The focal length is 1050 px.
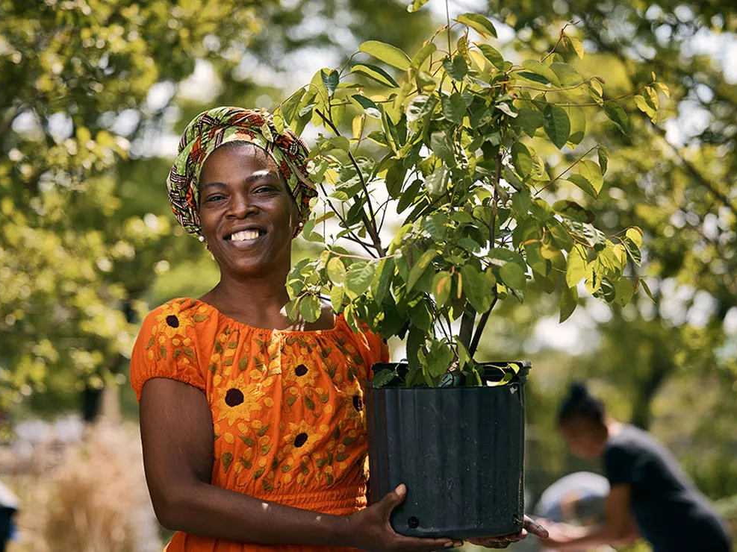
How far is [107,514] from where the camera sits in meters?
8.42

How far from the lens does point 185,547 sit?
218cm

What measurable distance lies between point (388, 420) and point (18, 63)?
2.91 metres

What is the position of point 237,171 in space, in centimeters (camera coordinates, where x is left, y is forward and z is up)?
(28, 222, 22)

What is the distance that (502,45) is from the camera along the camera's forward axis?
603 centimetres

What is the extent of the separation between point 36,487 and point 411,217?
868 cm

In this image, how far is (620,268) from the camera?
77.1 inches

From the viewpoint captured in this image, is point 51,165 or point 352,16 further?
point 352,16

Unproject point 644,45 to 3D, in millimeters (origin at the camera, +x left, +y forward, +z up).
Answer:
(-1244, 4756, 1041)

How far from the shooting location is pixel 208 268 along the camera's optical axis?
1297 cm

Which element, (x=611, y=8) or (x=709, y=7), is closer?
(x=709, y=7)

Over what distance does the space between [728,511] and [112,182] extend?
964cm

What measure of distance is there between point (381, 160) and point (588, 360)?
21404mm

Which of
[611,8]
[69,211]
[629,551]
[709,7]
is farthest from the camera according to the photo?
[629,551]

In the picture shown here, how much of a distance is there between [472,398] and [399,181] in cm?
44

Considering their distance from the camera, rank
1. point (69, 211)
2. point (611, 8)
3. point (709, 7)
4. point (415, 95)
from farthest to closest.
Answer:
1. point (611, 8)
2. point (69, 211)
3. point (709, 7)
4. point (415, 95)

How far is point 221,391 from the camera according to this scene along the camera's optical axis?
2.14 meters

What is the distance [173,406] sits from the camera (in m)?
2.10

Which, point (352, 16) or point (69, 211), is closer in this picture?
point (69, 211)

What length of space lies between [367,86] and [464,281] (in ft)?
1.70

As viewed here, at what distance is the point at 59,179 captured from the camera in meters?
4.53

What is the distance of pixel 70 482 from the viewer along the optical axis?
8.48 meters

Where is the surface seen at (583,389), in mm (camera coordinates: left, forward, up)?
(-1231, 6041, -652)
